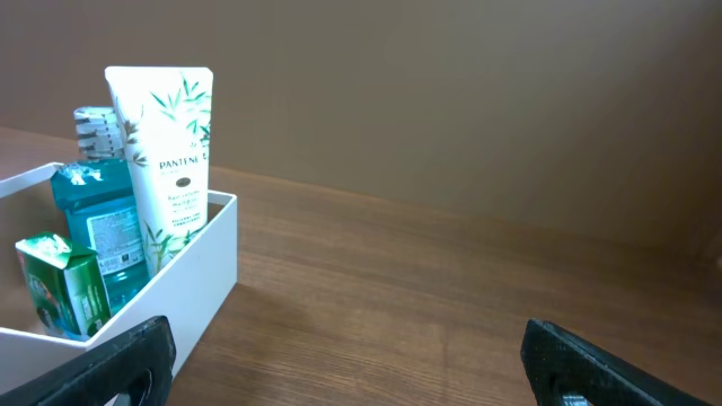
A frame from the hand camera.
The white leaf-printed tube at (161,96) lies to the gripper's left.
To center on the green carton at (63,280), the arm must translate left.
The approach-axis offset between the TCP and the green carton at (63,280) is 12.5 centimeters.
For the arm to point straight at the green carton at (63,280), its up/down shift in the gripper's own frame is 7.7 centimeters down.
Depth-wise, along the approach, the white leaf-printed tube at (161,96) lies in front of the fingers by 19.8 centimeters.
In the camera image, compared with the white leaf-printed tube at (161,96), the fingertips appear lower.
